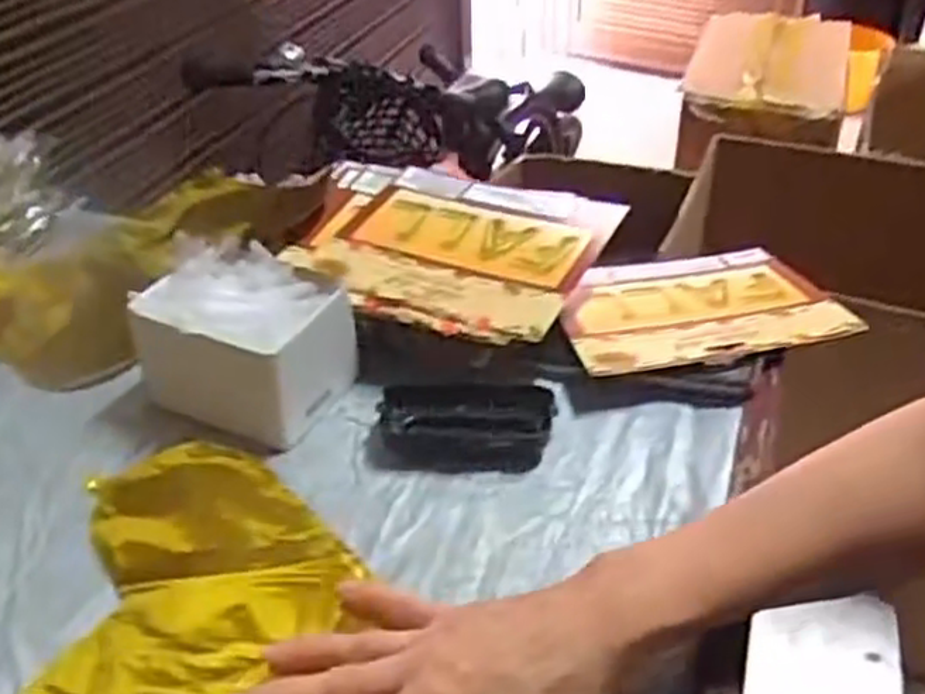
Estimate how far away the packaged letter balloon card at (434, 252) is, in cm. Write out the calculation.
Edges: (280, 252), (562, 308)
Actual span ≈ 21.1 cm
Apparent span = √((562 − 280)² + (308 − 252)²) = 288 px
Focal length ≈ 940 px
Distance from the camera = focal length × actual span / apparent span = 940 × 21.1 / 288 = 68.9 cm
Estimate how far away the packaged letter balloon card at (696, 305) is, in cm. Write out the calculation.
Edges: (568, 340), (845, 307)
Actual span ≈ 20.5 cm
Apparent span = √((845 − 568)² + (340 − 307)²) = 279 px
Distance from the camera = focal length × actual span / apparent span = 940 × 20.5 / 279 = 69.1 cm
